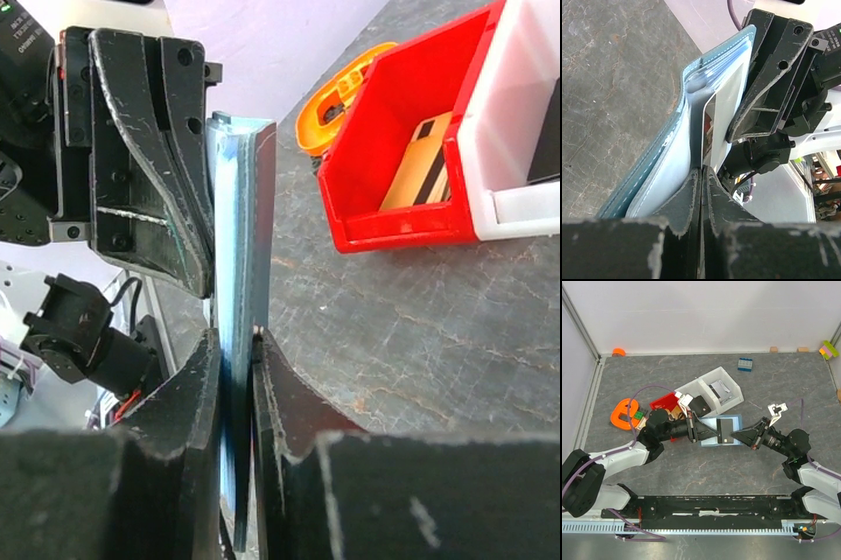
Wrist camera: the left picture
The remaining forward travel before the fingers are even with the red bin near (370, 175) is 0.259m.
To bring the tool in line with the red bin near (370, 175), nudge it right.
